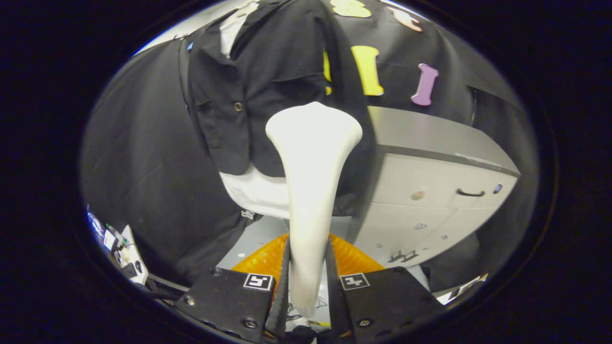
what depth is the spot at (350, 256) at
Measure in cm.
Answer: Somewhere near 9.6 cm.
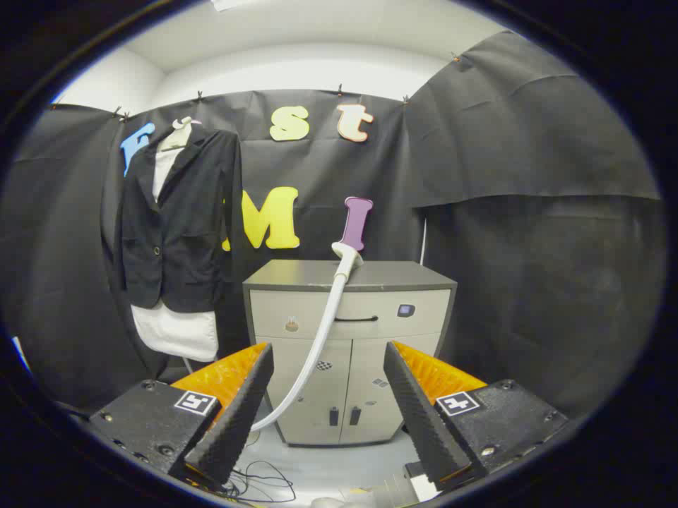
what depth is the spot at (215, 228) at
Measure in cm.
Answer: Somewhere near 55.1 cm.
